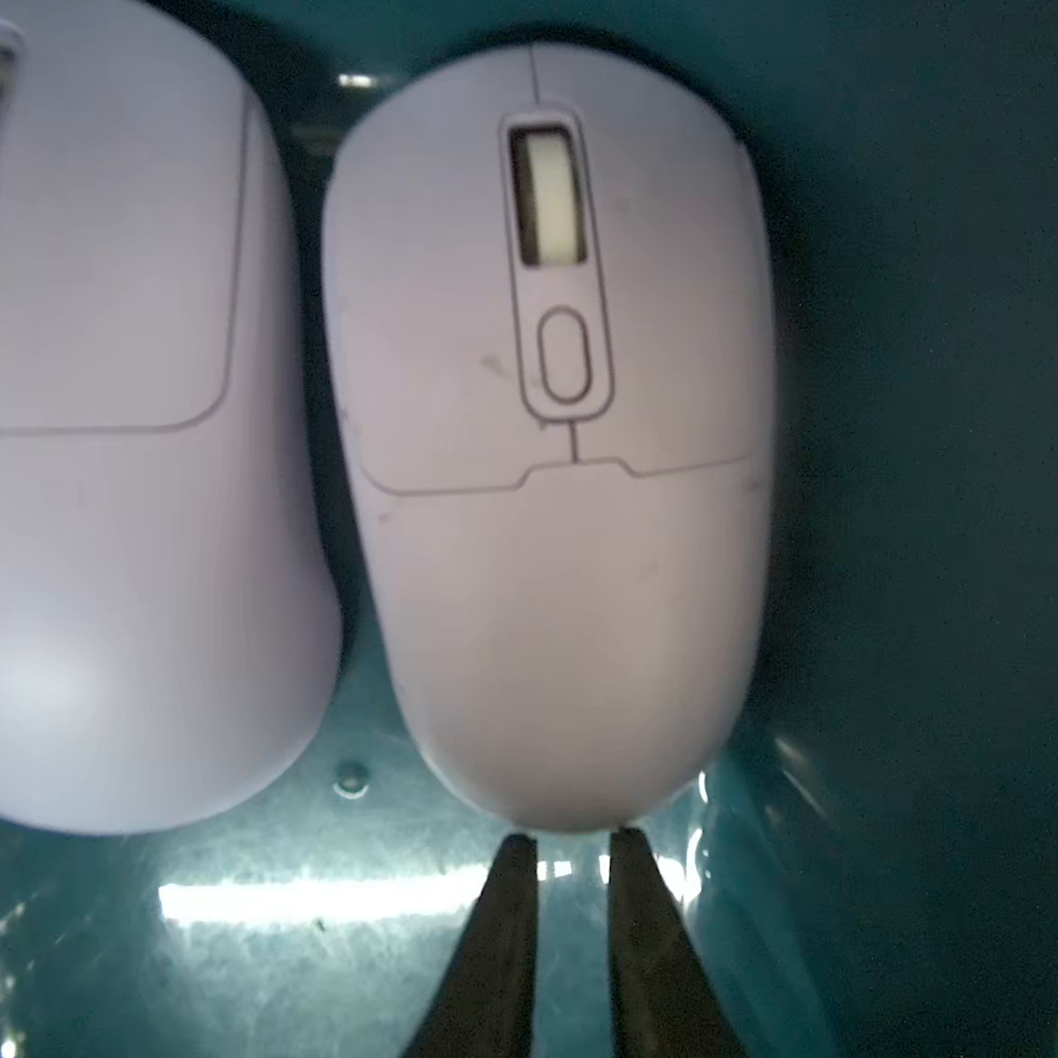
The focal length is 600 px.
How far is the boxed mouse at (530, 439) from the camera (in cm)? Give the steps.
Real span ≈ 5.5 cm
Edges: (346, 455), (776, 420)
Span in pixels = √((776 − 346)² + (455 − 420)²) = 431 px
Depth = focal length × real span ÷ span in pixels = 600 × 5.5 ÷ 431 = 7.7 cm
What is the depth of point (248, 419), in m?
0.07
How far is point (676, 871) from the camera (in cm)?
11.7
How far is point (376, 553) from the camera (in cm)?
7.5
